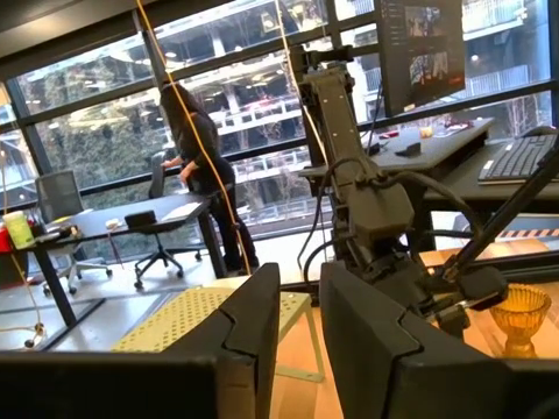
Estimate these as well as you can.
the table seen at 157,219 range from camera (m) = 2.08
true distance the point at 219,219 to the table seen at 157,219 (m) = 0.57
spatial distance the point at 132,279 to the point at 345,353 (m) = 3.76
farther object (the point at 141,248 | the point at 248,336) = point at 141,248
